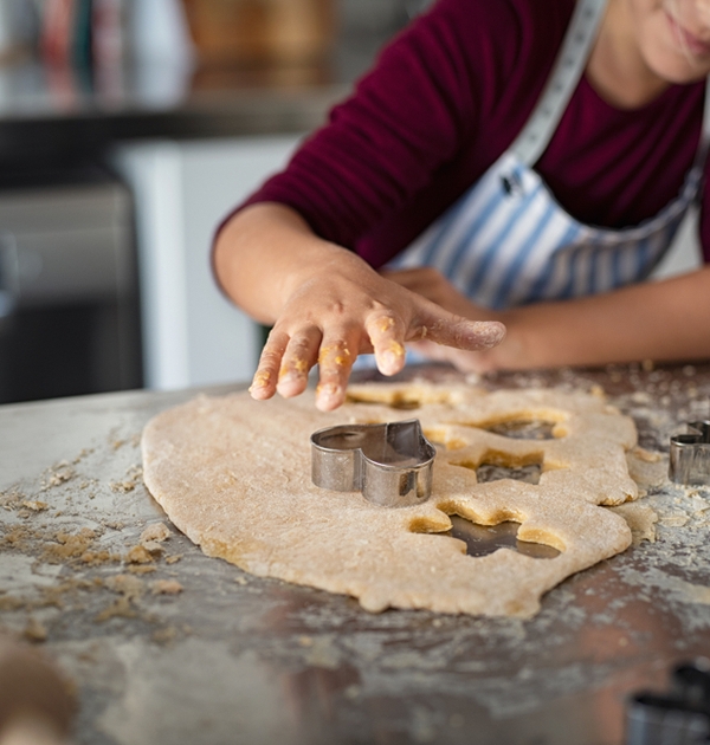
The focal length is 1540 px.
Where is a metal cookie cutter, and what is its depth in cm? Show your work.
Location: (375, 461)
Endpoints: (311, 453), (432, 468)
Size in pixels = √((432 − 311)² + (468 − 453)²) = 122 px
Actual size ≈ 6.4 cm
Depth = focal length × actual size / size in pixels = 1540 × 6.4 / 122 = 80.8 cm
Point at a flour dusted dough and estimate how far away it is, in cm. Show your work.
Location: (398, 546)
Endpoints: (146, 483), (636, 497)
Size in pixels = √((636 − 146)² + (497 − 483)²) = 490 px
Actual size ≈ 25.8 cm
Depth = focal length × actual size / size in pixels = 1540 × 25.8 / 490 = 81.1 cm
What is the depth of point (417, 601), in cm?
71.4
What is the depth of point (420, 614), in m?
0.710
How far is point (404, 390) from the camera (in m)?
0.993
